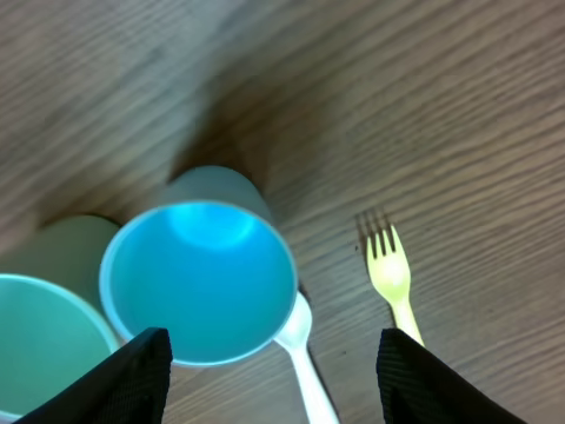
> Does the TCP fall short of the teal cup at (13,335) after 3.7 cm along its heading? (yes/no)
Yes
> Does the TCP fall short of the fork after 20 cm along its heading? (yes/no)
No
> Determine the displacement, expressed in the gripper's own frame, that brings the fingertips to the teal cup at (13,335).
Left: 12.5 cm, then down: 6.2 cm, then forward: 7.1 cm
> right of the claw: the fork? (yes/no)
Yes
